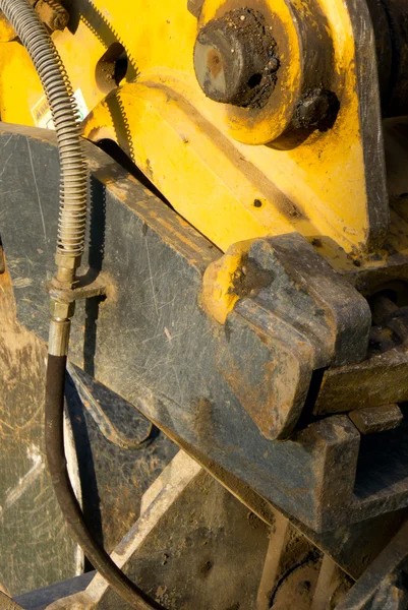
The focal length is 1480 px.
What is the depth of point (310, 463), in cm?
150.5
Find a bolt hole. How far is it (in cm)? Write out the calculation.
Position in the image: (111, 68)
Endpoints: (103, 92), (120, 44)
Size in the image = √((120 − 103)² + (92 − 44)²) = 51 px
Actual size ≈ 6.6 cm
Distance = focal length × actual size ÷ size in the image = 1480 × 6.6 ÷ 51 = 191.5 cm
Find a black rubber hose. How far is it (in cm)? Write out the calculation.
Position in the image: (69, 493)
Endpoints: (49, 355), (134, 607)
Size in the image = √((134 − 49)² + (607 − 355)²) = 266 px
Actual size ≈ 30.9 cm
Distance = focal length × actual size ÷ size in the image = 1480 × 30.9 ÷ 266 = 171.9 cm
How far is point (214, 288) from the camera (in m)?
1.54
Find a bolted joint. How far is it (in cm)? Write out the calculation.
Position in the image: (237, 59)
Endpoints: (233, 10), (240, 106)
Size in the image = √((240 − 233)² + (106 − 10)²) = 96 px
Actual size ≈ 10.1 cm
Distance = focal length × actual size ÷ size in the image = 1480 × 10.1 ÷ 96 = 155.7 cm
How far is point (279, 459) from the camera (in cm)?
153.6
